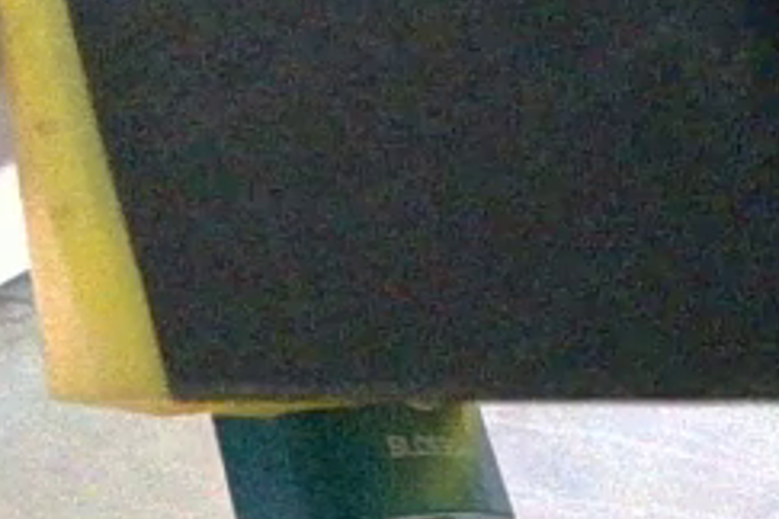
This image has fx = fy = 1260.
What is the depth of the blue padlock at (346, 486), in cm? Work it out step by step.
Real size ~ 2.0 cm
Edges: (228, 496), (500, 474)
Size in the image = sqrt((500 - 228)**2 + (496 - 474)**2) = 273 px
Depth = focal length * real size / size in the image = 1260 * 2.0 / 273 = 9.2 cm
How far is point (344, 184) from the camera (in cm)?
5.7
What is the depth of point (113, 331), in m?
0.065
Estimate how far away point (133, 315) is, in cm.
6.5
